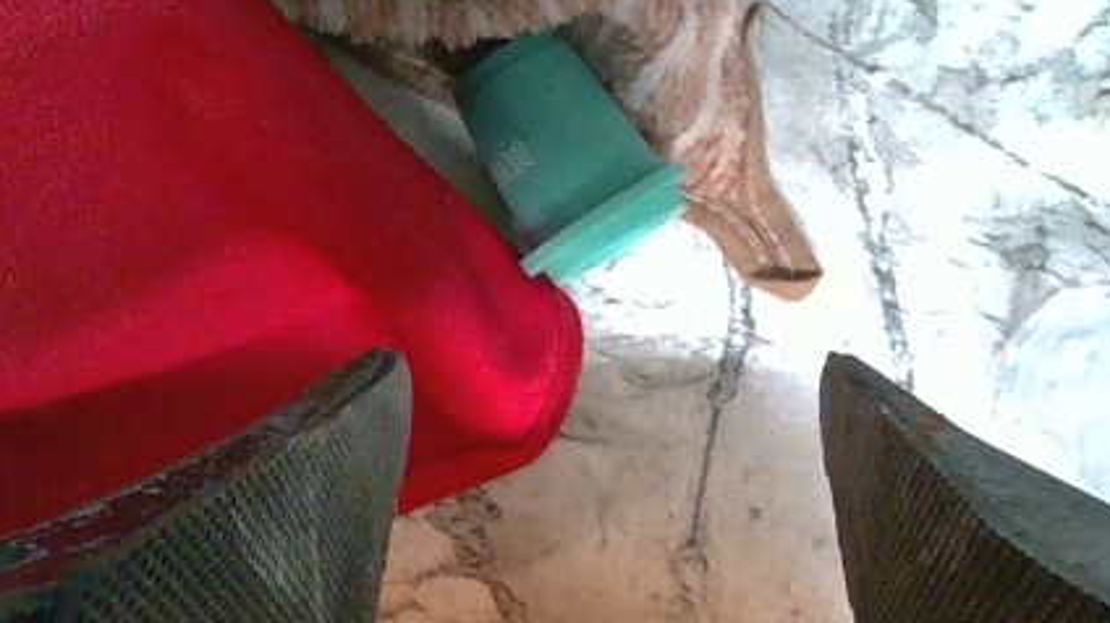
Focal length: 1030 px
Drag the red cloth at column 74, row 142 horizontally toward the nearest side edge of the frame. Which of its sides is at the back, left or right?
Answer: right
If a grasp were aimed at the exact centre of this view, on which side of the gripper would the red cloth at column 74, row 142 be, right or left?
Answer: left
